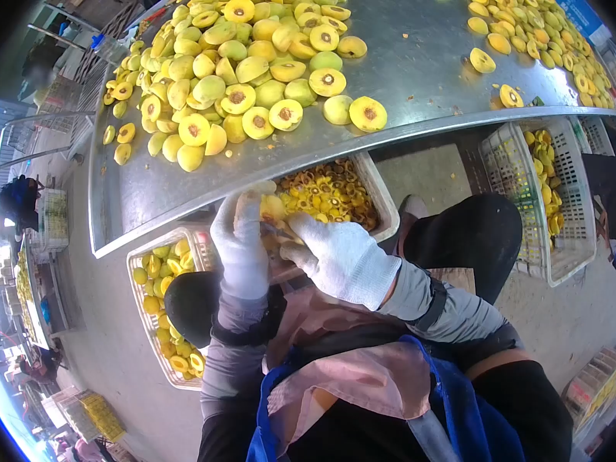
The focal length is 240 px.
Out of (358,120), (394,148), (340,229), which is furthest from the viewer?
(394,148)

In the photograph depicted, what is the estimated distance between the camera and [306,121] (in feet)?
1.337

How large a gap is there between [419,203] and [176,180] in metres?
0.690

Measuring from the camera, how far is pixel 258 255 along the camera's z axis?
254 millimetres

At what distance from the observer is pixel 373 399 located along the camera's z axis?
170 millimetres

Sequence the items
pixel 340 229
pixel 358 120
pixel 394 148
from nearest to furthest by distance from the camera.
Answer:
1. pixel 340 229
2. pixel 358 120
3. pixel 394 148

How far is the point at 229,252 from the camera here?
24.5 cm

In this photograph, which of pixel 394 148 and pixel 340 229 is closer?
pixel 340 229

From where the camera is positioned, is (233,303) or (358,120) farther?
(358,120)

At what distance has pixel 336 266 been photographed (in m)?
0.229

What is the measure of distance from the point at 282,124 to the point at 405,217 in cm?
50.0

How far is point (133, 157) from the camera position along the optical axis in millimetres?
487

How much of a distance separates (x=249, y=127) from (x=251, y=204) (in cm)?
22.2

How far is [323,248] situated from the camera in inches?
9.18

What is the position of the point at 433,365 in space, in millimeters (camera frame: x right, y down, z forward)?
(127, 136, 187)

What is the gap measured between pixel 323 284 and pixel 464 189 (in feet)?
2.402

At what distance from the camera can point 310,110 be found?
1.339ft

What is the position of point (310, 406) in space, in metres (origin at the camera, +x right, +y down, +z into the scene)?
(0.002, 0.168, 0.181)

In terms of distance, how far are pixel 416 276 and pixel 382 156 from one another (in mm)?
588

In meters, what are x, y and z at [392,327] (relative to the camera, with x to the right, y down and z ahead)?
(0.143, 0.164, 0.361)

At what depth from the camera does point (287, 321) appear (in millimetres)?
437

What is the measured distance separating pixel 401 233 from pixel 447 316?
482 millimetres
